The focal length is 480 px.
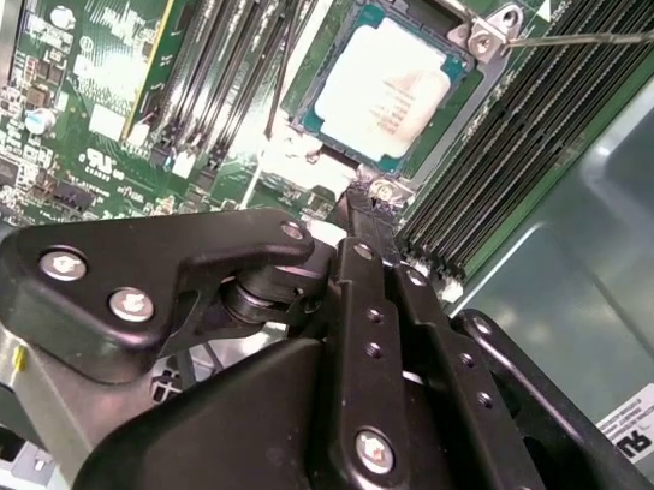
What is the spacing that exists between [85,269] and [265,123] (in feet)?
0.463

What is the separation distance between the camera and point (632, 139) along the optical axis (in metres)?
0.192

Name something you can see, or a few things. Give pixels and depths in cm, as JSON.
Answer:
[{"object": "cpu", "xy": [391, 90], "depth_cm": 18.7}]

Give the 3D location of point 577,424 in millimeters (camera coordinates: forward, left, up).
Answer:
(97, -52, -37)

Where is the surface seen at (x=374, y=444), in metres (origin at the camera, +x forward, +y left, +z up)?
(0.063, -0.006, -0.027)

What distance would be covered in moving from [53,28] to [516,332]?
0.223 metres

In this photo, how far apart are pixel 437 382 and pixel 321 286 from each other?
0.039m

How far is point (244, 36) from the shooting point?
7.18 inches

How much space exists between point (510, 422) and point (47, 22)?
0.684 feet

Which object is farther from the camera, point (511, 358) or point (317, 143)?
point (317, 143)

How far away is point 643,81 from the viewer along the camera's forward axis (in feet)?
0.625

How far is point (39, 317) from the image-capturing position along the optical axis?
65 mm

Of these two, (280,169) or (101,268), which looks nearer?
(101,268)

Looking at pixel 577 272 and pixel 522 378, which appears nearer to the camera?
pixel 522 378

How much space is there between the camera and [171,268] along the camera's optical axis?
0.269 ft

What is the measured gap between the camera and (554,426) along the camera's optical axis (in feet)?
0.318

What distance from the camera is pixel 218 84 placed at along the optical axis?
19.2 centimetres

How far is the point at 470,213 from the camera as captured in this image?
22.1cm
